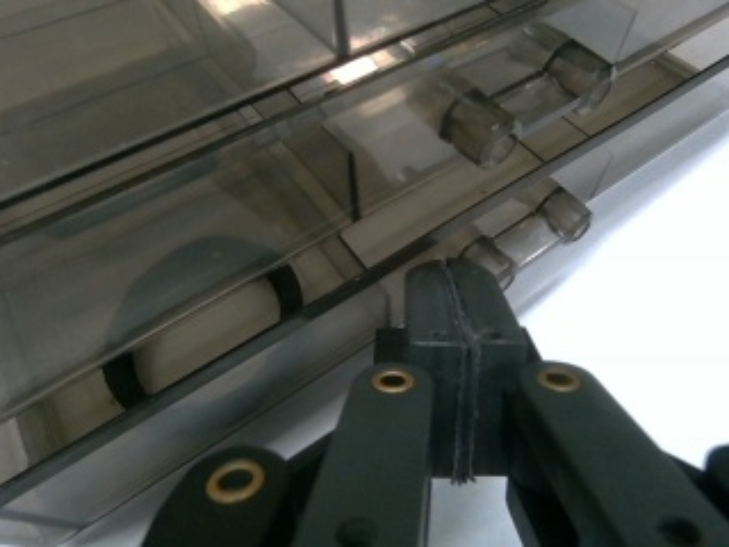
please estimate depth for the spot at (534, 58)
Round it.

roughly 4 in

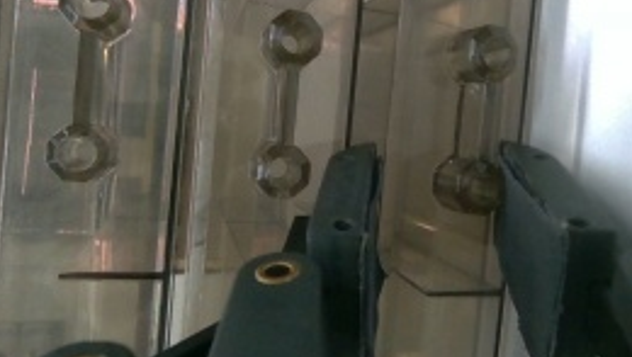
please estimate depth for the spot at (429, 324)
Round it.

roughly 4 in

